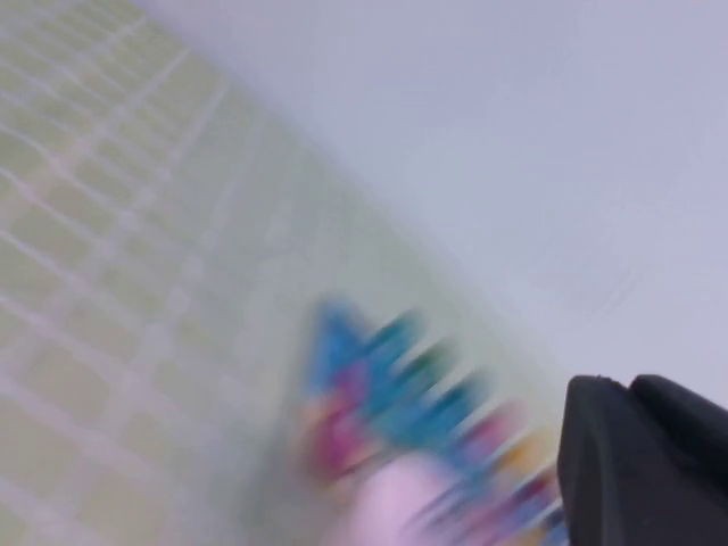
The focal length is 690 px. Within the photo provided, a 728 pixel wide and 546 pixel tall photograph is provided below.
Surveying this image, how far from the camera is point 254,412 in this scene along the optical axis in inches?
14.52

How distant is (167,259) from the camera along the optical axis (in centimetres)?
40.4

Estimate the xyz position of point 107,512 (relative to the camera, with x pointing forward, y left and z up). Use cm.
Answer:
(26.3, 9.7, -8.8)

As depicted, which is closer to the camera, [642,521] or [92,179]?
[642,521]

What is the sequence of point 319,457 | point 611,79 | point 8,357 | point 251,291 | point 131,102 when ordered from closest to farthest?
point 8,357
point 319,457
point 251,291
point 131,102
point 611,79

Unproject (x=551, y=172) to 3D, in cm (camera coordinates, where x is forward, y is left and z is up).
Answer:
(74.4, -19.8, 11.6)

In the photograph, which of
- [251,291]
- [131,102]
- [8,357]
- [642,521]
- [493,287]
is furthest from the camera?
[493,287]

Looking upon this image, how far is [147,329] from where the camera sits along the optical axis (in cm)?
34.9

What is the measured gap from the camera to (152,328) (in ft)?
1.16

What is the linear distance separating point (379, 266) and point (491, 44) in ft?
0.83

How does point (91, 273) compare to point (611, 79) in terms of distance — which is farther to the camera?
point (611, 79)

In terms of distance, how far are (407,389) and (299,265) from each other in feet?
0.41

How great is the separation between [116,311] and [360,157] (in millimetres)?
469

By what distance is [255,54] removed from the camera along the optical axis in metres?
0.73

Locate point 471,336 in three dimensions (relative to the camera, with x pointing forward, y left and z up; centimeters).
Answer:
(72.1, -11.0, -5.8)

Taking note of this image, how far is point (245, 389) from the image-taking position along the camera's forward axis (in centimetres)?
37.5

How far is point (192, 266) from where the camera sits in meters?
0.42

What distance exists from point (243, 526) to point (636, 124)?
575 millimetres

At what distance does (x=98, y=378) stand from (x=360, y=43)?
0.51 meters

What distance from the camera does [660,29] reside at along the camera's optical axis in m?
0.66

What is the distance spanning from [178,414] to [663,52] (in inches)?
22.74

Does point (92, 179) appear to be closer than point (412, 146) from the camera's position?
Yes

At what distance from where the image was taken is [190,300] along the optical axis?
1.288 ft
